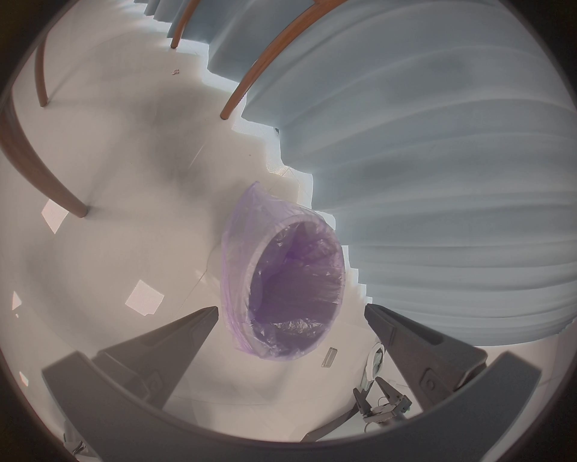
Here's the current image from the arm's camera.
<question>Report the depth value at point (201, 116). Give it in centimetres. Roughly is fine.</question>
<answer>33 centimetres</answer>
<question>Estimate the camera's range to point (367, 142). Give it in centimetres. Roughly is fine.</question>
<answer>33 centimetres</answer>
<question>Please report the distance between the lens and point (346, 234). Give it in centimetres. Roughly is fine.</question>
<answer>65 centimetres</answer>
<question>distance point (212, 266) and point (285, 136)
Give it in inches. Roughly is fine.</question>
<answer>17 inches</answer>
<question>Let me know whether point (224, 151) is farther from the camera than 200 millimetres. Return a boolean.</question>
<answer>true</answer>
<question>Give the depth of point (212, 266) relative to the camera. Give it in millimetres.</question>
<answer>358 millimetres</answer>
